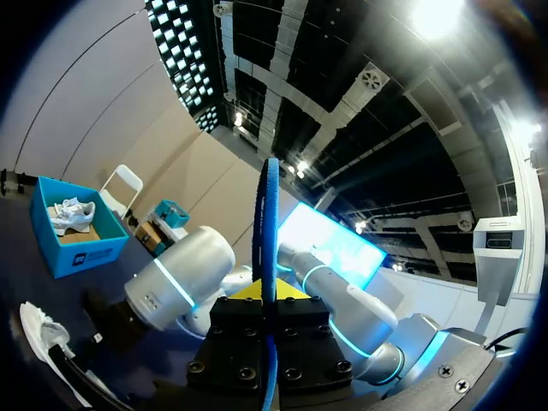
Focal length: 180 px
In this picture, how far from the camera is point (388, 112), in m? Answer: 2.828 m
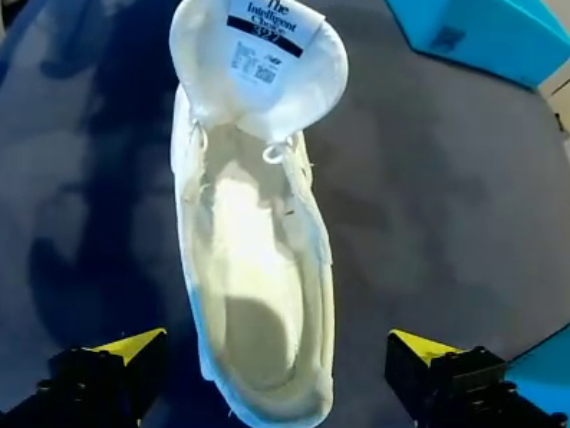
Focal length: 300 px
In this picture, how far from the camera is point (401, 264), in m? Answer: 0.253 m
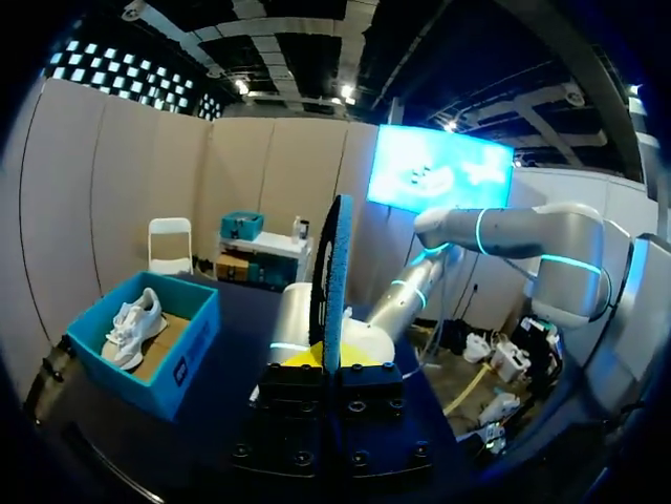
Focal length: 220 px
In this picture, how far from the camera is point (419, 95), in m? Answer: 3.536 m
